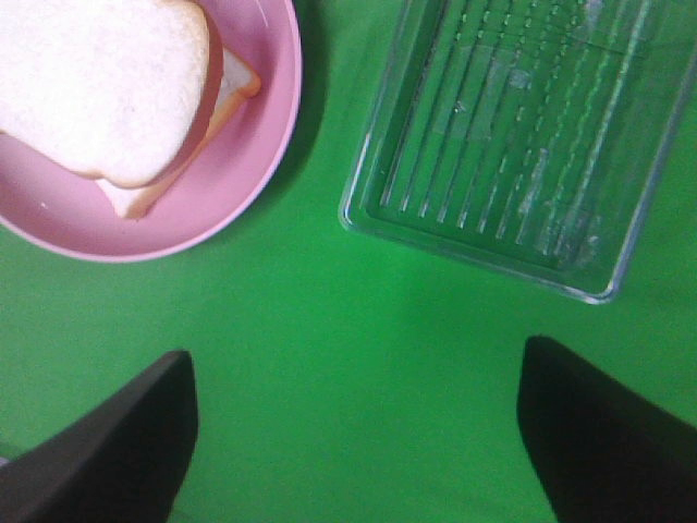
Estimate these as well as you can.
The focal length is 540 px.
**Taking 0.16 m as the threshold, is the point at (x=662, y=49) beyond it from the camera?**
yes

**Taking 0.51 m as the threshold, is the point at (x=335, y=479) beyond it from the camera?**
no

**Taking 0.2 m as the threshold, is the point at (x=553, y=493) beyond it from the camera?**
no

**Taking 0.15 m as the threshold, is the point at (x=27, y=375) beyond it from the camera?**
yes

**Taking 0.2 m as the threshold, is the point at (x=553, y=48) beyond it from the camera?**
yes

